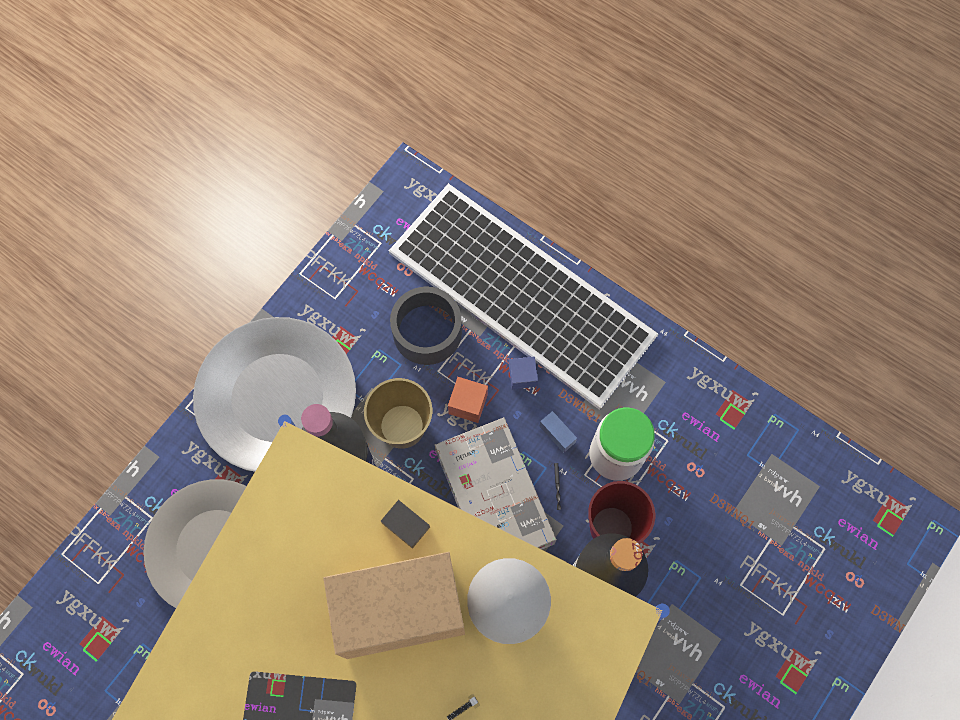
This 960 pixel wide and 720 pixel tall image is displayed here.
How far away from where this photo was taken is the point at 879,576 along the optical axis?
1356 millimetres

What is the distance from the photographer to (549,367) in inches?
56.13

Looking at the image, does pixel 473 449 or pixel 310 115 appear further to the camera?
pixel 310 115

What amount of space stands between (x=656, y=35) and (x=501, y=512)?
1.481 m

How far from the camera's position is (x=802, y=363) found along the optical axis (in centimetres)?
220.2

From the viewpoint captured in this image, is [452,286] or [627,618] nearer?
[627,618]

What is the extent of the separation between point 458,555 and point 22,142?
73.35 inches

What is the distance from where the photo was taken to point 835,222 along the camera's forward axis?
2299mm

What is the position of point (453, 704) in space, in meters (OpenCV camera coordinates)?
(-0.021, 0.274, 0.862)

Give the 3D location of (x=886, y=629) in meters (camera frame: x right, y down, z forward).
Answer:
(0.500, 0.332, 1.336)

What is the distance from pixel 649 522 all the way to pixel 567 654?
0.436 metres

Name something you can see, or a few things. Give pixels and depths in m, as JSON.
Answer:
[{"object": "cup", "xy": [621, 511], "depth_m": 1.377}]

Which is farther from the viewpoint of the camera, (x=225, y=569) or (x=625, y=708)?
(x=625, y=708)

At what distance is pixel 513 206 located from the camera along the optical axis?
7.577 ft

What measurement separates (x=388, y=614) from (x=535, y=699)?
14.9 centimetres

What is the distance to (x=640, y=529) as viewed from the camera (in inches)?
52.09

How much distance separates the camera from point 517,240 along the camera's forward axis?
1.479 metres

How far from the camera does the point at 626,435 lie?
1.296 m
